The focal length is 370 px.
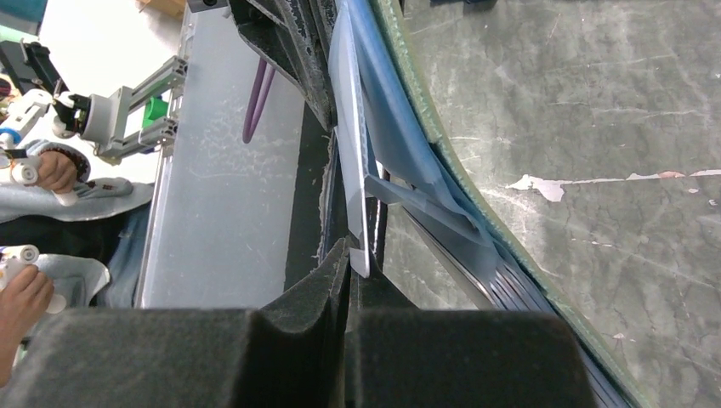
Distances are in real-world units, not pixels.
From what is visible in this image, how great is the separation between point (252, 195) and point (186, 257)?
18.6 centimetres

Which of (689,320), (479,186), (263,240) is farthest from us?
(263,240)

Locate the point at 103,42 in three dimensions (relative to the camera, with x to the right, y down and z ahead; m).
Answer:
(-1.547, -0.934, 2.140)

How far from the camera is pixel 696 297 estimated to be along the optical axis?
17.3 cm

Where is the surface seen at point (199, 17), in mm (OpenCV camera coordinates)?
(-319, -352, 696)

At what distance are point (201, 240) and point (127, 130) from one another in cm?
48.0

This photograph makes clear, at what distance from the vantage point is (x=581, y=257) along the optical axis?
0.208 meters

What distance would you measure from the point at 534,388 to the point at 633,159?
0.718 feet

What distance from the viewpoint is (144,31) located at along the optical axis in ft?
7.313

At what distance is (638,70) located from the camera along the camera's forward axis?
0.204 metres

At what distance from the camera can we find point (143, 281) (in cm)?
66.1

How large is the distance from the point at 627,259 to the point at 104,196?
3.527 feet

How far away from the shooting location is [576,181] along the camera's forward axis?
217 millimetres

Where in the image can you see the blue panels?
(391, 127)

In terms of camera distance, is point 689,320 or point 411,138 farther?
point 689,320

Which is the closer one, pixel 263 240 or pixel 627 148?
pixel 627 148

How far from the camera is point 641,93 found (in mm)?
202

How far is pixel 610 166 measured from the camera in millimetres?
206
